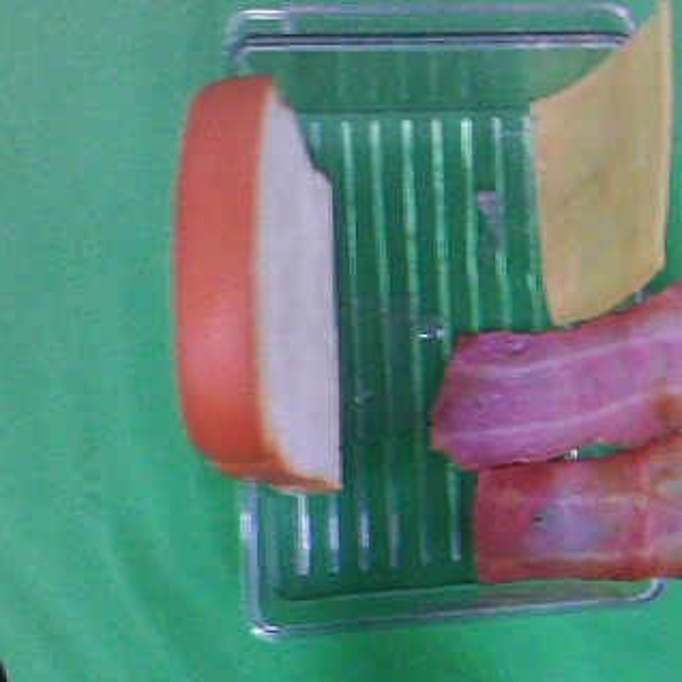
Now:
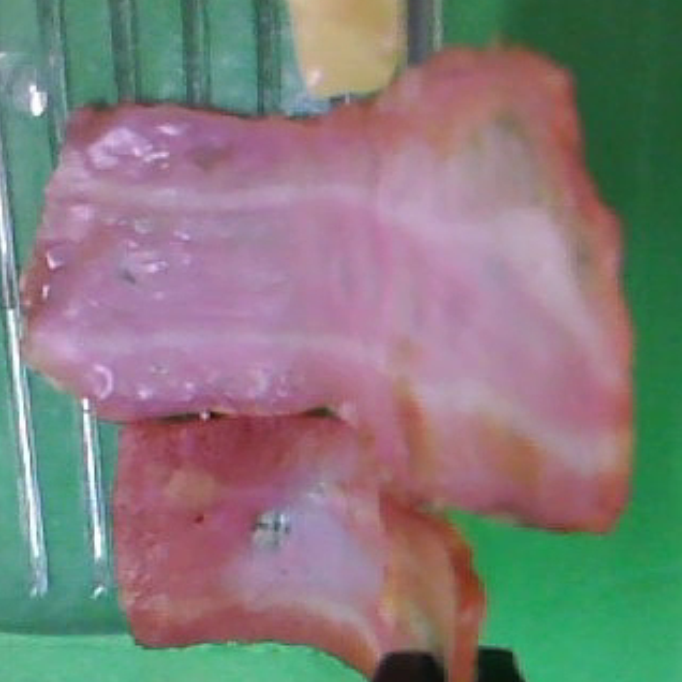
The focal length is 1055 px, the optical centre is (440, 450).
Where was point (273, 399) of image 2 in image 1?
[549, 450]
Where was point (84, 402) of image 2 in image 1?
[457, 464]
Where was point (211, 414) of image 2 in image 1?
[516, 465]
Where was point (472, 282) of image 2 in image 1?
out of view
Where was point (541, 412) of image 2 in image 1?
out of view
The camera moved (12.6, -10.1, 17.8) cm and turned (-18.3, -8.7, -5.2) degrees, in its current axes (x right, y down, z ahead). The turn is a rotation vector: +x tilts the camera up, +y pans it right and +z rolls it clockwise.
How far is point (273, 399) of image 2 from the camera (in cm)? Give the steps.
Same point in image 1: (549, 450)
Lens distortion: small
Without the rotation = (549, 450) rotated by (18.3, 8.7, 5.2) degrees = (742, 115)
Shift in x = 742 - 273 = 469 px
Pixels from centre = 742 - 440 = 302 px
Depth = (focal length * move right - pixels from centre * move ahead) / shift = (1055 * 12.6 - 302 * 17.8) / 469 = (13293 - 5375.6) / 469 = 7917.4 / 469 = 16.9 cm
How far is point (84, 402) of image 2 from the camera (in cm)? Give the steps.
Same point in image 1: (457, 464)
Lens distortion: small
Without the rotation = (457, 464) rotated by (18.3, 8.7, 5.2) degrees = (640, 123)
Shift in x = 640 - 84 = 556 px
Pixels from centre = 640 - 440 = 200 px
Depth = (focal length * move right - pixels from centre * move ahead) / shift = (1055 * 12.6 - 200 * 17.8) / 556 = (13293 - 3560) / 556 = 9733 / 556 = 17.5 cm
